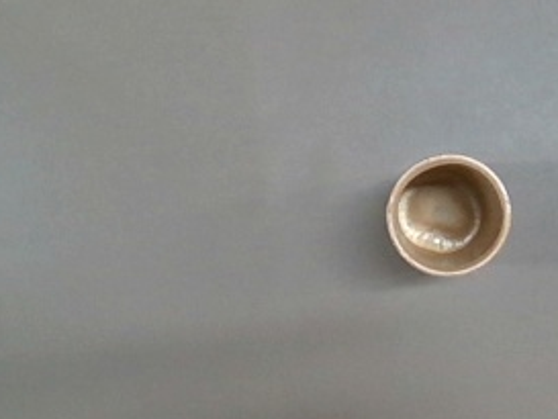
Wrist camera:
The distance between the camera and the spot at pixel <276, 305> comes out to 65 cm.
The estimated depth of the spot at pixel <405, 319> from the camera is 63 cm.
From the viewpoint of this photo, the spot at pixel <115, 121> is 67 cm away.
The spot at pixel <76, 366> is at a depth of 68 cm.
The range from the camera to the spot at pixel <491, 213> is 57 cm.
